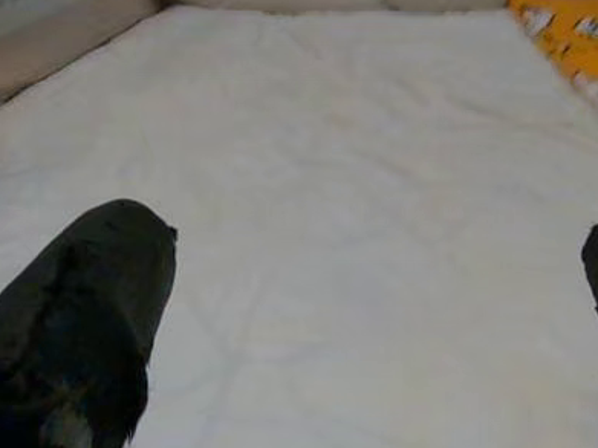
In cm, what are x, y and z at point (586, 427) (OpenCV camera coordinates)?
(15.8, 11.1, 34.1)

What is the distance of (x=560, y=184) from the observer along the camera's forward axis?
1.863ft

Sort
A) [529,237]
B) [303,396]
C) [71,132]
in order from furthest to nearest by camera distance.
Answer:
[71,132]
[529,237]
[303,396]

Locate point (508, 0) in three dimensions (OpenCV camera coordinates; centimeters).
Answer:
(38.0, -40.3, 108.4)

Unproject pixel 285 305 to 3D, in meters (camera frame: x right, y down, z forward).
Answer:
(-0.009, 0.056, 0.440)

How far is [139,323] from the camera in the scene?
8.5cm

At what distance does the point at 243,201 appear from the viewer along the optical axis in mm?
561

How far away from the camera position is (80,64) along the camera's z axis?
0.847 m

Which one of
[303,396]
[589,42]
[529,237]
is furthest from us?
[589,42]

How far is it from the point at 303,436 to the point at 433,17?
82.9 centimetres

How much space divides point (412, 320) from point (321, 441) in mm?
112

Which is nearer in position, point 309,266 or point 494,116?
point 309,266

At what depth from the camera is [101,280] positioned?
7.9 cm

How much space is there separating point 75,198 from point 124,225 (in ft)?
1.645

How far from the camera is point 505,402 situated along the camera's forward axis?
14.10 inches

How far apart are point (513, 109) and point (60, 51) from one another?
1.978 feet

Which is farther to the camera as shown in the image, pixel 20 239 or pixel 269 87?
pixel 269 87

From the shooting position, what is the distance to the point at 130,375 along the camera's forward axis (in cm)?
8.0

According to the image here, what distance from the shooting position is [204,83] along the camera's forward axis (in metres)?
0.797

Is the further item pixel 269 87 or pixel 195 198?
pixel 269 87

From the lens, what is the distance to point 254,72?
0.826 meters

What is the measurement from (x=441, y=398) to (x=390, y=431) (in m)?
0.038
